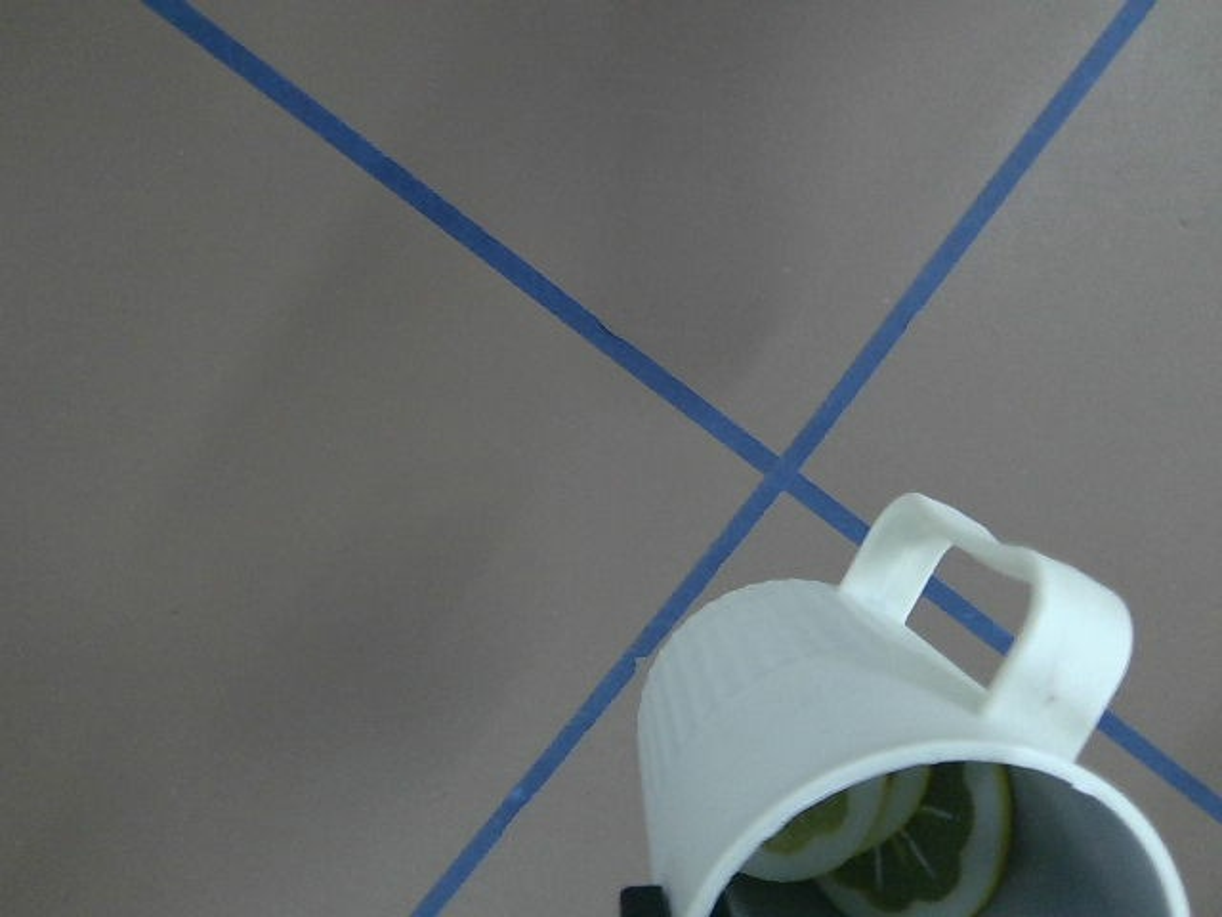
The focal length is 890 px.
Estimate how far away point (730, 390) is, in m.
0.37
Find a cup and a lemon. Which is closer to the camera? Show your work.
Cup: at (795, 692), depth: about 16.5 cm
Lemon: at (821, 835), depth: about 20.0 cm
Depths: 16.5 < 20.0
Closer to the camera: cup
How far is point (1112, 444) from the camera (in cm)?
38.6
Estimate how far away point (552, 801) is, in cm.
39.7
